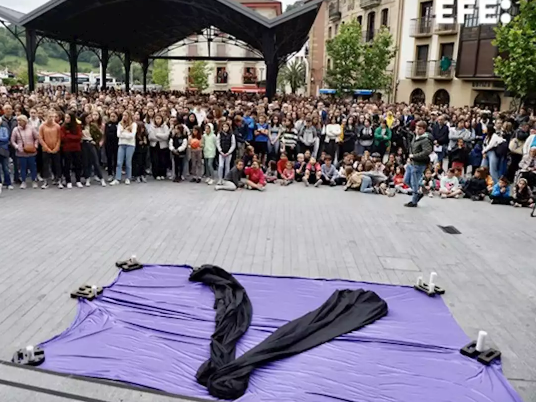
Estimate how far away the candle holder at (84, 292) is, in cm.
558.6
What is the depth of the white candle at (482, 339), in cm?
451.6
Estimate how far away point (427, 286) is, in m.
5.852
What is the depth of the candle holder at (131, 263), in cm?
644.9
